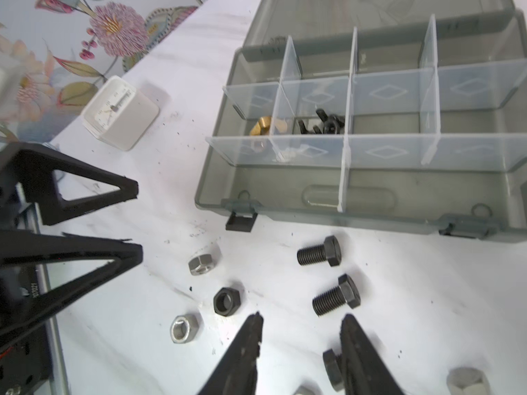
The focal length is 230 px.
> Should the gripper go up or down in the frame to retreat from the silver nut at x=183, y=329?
up
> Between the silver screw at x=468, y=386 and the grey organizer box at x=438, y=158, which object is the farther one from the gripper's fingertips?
the grey organizer box
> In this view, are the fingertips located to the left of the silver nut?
nope
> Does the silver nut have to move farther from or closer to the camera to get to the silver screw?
closer
